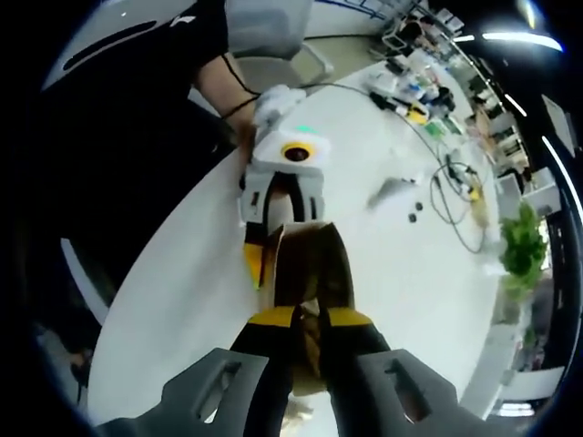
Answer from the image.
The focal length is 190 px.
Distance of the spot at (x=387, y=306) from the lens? 0.312 m.
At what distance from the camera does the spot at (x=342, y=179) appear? 0.344 m.
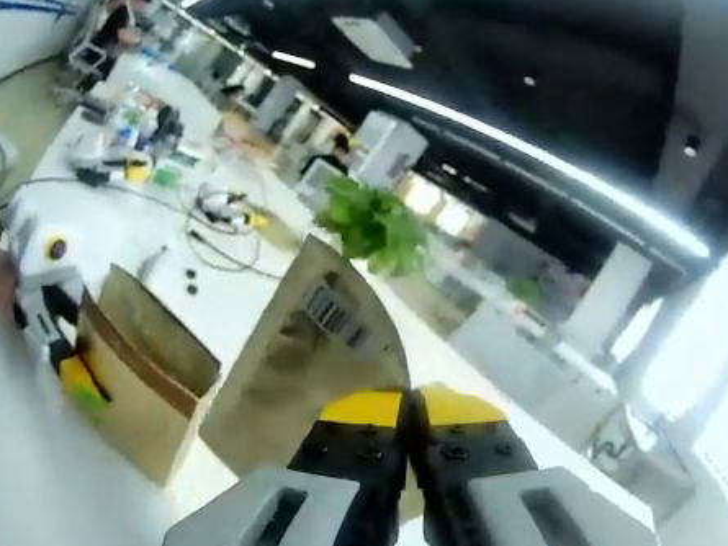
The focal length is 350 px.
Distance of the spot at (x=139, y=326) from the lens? 0.222 m.
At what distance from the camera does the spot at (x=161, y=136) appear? 0.826 m.
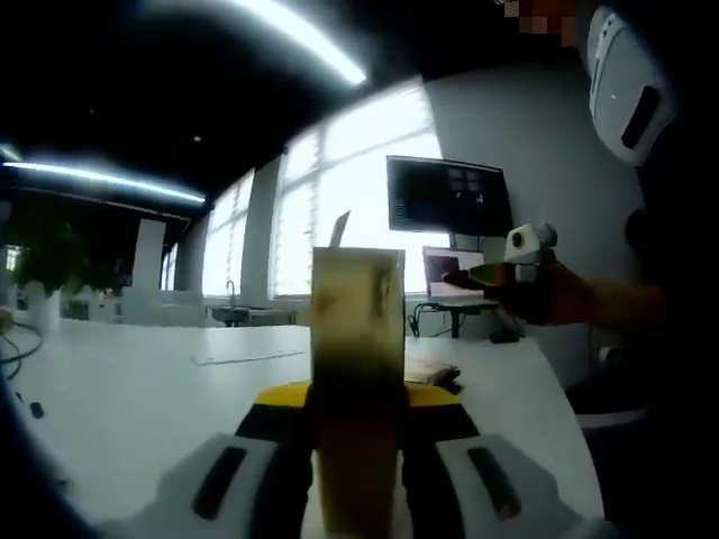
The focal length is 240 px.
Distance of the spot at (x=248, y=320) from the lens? 1.530 m.
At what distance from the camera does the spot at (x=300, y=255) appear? 2.078 m.
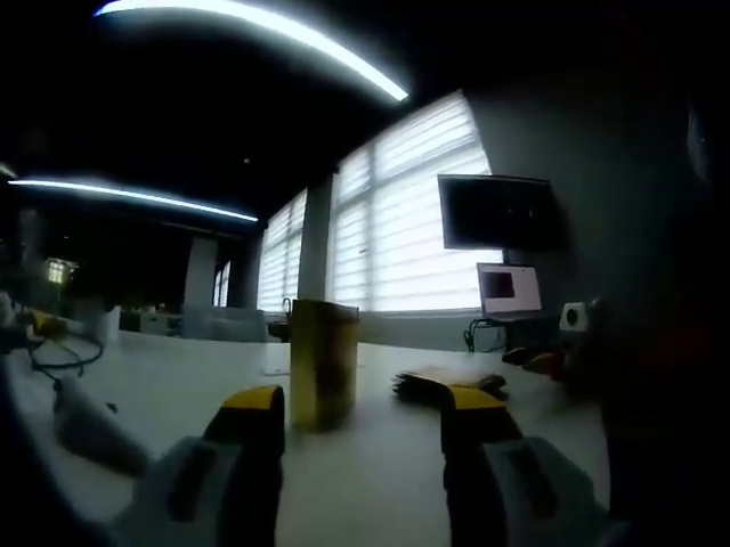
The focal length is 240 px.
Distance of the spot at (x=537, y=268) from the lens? 1.017 m.
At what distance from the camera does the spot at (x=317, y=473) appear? 0.147 m.
